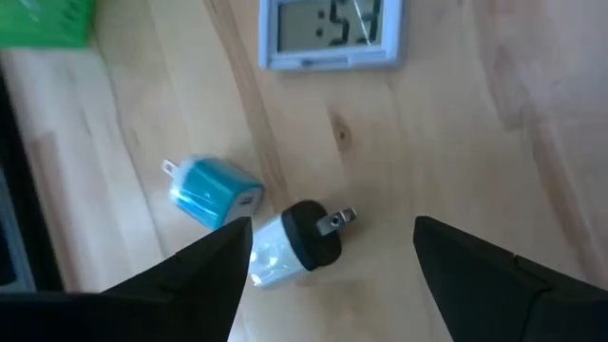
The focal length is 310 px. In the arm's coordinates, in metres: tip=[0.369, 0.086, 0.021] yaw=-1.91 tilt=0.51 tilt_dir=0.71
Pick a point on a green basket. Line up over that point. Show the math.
Green basket: pixel (41, 23)
Where the gripper would land: (360, 209)
Gap right in the picture ≈ -0.189 m
Gap up in the picture ≈ 0.102 m
Picture right, in the arm's axes = (cos(yaw), sin(yaw)) = (cos(-1.91), sin(-1.91)) = (-0.333, -0.943)
Picture up, in the arm's axes = (-sin(yaw), cos(yaw)) = (0.943, -0.333)
Move = gap right × picture right + gap up × picture up = -0.189 × (-0.333, -0.943) + 0.102 × (0.943, -0.333) = (0.159, 0.144) m
Target = tip + move = (0.369, 0.086) + (0.159, 0.144) = (0.528, 0.230) m
Distance to move = √(0.159² + 0.144²) = 0.215 m
Lined up before the move (within 0.02 m)? 0.215 ≥ 0.02, so no
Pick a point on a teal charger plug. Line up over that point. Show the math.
Teal charger plug: pixel (216, 193)
Where the gripper would land: (360, 209)
Gap right in the picture ≈ -0.061 m
Gap up in the picture ≈ 0.007 m
Picture right, in the arm's axes = (cos(yaw), sin(yaw)) = (cos(-1.91), sin(-1.91)) = (-0.333, -0.943)
Picture up, in the arm's axes = (-sin(yaw), cos(yaw)) = (0.943, -0.333)
Move = gap right × picture right + gap up × picture up = -0.061 × (-0.333, -0.943) + 0.007 × (0.943, -0.333) = (0.027, 0.055) m
Target = tip + move = (0.369, 0.086) + (0.027, 0.055) = (0.396, 0.141) m
Distance to move = √(0.027² + 0.055²) = 0.061 m
Lined up before the move (within 0.02 m)? 0.061 ≥ 0.02, so no
